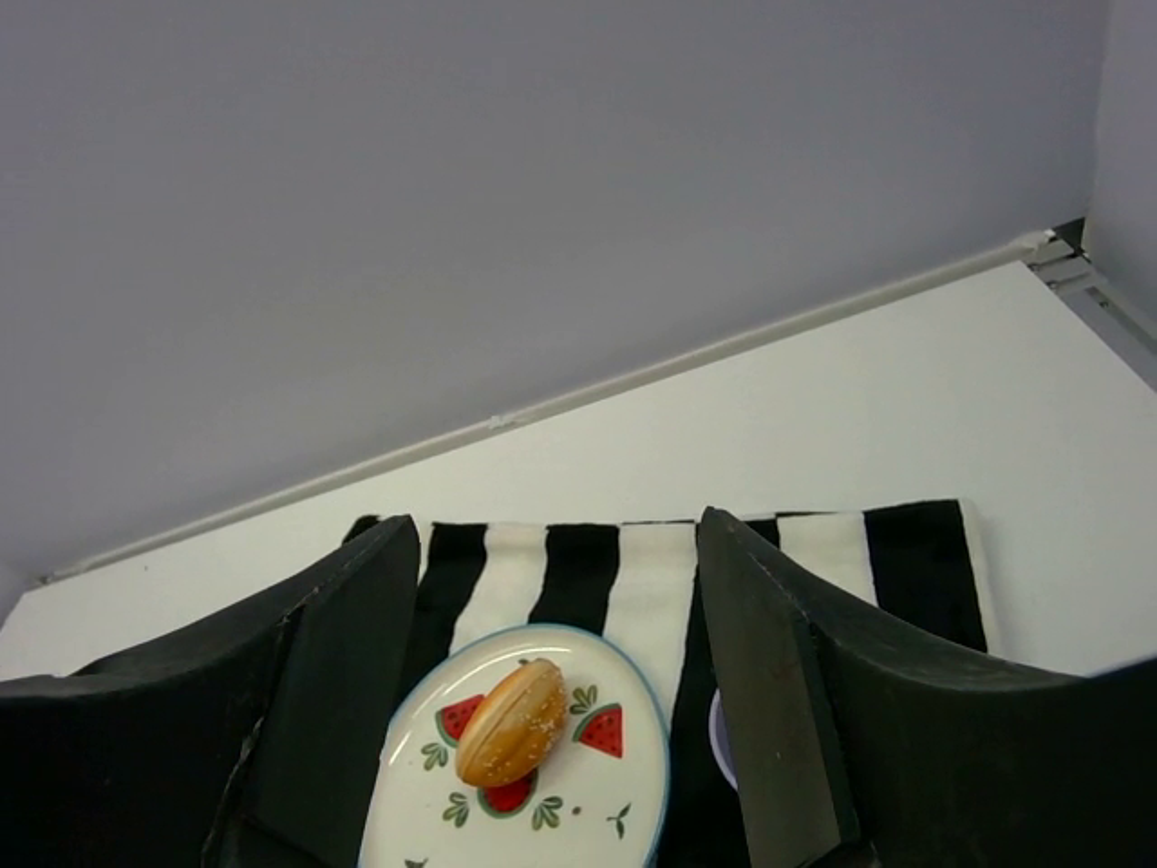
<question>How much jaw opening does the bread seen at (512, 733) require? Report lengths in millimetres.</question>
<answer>49 mm, roughly.</answer>
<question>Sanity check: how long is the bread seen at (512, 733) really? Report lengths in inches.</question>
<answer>I'd put the bread seen at (512, 733) at 3.2 in.</answer>
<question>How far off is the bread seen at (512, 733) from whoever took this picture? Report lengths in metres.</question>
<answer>Its depth is about 0.413 m.</answer>
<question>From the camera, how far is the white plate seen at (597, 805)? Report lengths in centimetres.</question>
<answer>Looks like 40.6 cm.</answer>
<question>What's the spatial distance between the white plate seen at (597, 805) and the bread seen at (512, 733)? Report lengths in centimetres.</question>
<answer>Somewhere around 6.3 cm.</answer>
